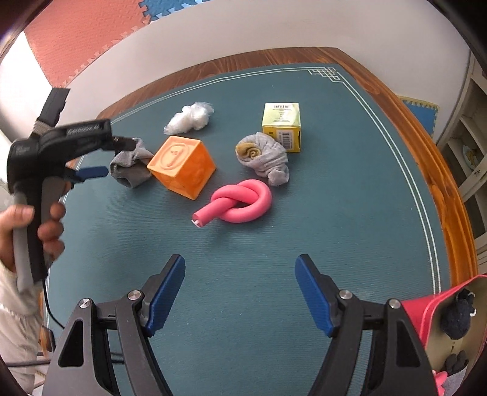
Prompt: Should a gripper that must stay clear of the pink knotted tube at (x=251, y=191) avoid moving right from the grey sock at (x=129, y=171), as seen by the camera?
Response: yes

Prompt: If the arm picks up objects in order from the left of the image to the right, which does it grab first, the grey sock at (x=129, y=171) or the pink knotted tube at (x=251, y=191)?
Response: the grey sock

